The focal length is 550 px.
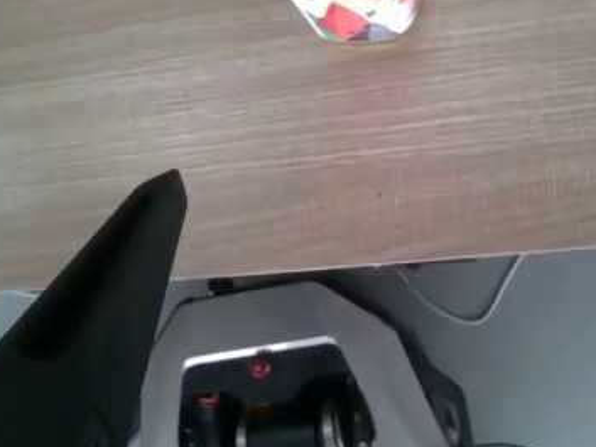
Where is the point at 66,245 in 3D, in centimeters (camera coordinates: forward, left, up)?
(35.9, 14.2, -1.3)

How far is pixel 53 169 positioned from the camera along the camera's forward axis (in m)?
0.36

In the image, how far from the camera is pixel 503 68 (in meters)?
0.30

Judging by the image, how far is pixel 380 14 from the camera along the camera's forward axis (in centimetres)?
26.9

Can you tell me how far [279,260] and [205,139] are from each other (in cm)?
8.6

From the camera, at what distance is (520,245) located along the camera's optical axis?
29.6 centimetres

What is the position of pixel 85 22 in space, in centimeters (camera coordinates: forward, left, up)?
(36.3, 13.4, 12.8)

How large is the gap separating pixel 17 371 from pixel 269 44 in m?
0.28

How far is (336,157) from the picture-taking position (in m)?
0.32

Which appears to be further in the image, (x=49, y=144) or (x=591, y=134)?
(x=49, y=144)

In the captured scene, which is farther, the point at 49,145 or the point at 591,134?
the point at 49,145

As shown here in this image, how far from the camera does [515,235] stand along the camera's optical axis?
29.7cm

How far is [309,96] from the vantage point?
0.33 metres

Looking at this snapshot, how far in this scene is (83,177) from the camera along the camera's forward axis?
35.7 cm

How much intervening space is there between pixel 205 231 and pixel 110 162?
0.07 metres

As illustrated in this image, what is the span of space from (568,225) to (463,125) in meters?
0.08

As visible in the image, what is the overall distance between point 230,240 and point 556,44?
0.22 m

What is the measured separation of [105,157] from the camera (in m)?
0.35

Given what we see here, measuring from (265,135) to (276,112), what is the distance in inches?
0.60

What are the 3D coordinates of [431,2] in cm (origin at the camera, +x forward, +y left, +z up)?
(30.9, -7.7, 12.7)
